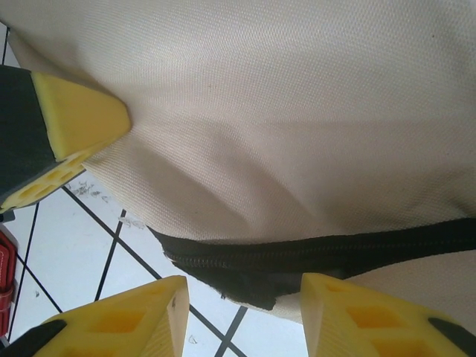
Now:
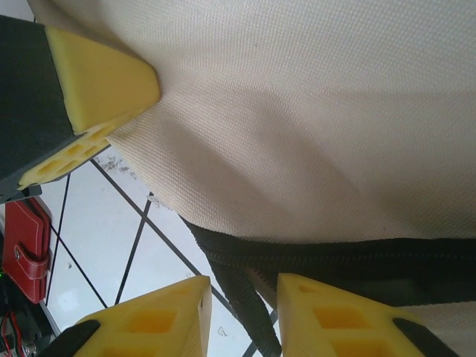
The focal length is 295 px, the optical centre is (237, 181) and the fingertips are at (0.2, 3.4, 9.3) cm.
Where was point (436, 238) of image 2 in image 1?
[357, 233]
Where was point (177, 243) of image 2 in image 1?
[148, 260]
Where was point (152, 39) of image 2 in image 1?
[123, 81]
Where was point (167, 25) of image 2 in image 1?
[136, 70]
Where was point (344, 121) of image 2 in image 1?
[282, 147]
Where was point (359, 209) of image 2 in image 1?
[298, 216]
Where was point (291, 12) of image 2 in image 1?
[235, 63]
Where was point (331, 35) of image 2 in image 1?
[266, 80]
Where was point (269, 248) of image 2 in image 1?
[230, 249]
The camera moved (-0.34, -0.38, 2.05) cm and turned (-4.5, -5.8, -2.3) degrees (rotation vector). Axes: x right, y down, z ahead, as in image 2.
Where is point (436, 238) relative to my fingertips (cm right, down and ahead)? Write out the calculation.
Same point in image 1: (357, 233)
Lens distortion: small
Without the rotation = (357, 233) rotated by (4.5, 5.8, 2.3) degrees = (390, 217)
Disparity in x = 390 − 436 = -46 px
Pixels from centre = 390 − 237 = 153 px
Depth = (focal length × move right − pixels from centre × move ahead) ÷ disparity = (295 × (-0.34) − 153 × 2.05) ÷ (-46) = (-100.3 − 313.65) ÷ (-46) = -413.95 ÷ (-46) = 9.0 cm
Right of the camera = (x − centre x) × depth ÷ focal length = (436 − 237) × 9.0 ÷ 295 = 6.1 cm
Down from the camera = (y − centre y) × depth ÷ focal length = (238 − 181) × 9.0 ÷ 295 = 1.7 cm
Offset = (right, down, depth) − fingertips = (6.1, 1.7, 9.0) − (0.2, 3.4, 9.3) = (5.9, -1.7, -0.3) cm
Would closing now pinch that exact spot? no
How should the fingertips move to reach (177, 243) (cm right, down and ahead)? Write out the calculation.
Same point in image 1: (148, 260)
Lens distortion: small
Without the rotation = (148, 260) rotated by (4.5, 5.8, 2.3) degrees = (178, 231)
Disparity in y = 231 − 243 = -12 px
Pixels from centre = 231 − 181 = 50 px
Depth = (focal length × move down − pixels from centre × move ahead) ÷ disparity = (295 × (-0.38) − 50 × 2.05) ÷ (-12) = (-112.1 − 102.5) ÷ (-12) = -214.6 ÷ (-12) = 17.9 cm
Right of the camera = (x − centre x) × depth ÷ focal length = (177 − 237) × 17.9 ÷ 295 = -3.6 cm
Down from the camera = (y − centre y) × depth ÷ focal length = (243 − 181) × 17.9 ÷ 295 = 3.8 cm
Offset = (right, down, depth) − fingertips = (-3.6, 3.8, 17.9) − (0.2, 3.4, 9.3) = (-3.8, 0.4, 8.6) cm
Would closing now pinch that exact spot? no
